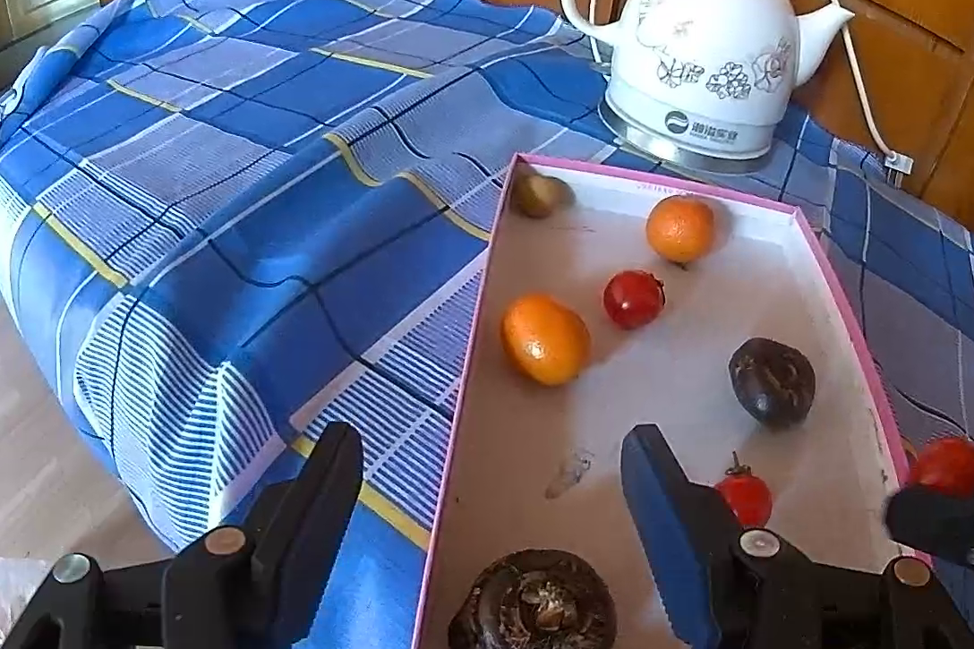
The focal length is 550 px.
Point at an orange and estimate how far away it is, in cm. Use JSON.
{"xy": [546, 341], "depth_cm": 21.5}
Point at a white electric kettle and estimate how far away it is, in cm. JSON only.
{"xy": [710, 42], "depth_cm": 33.6}
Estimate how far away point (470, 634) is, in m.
0.14
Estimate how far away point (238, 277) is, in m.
0.26
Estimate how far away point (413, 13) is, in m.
0.62
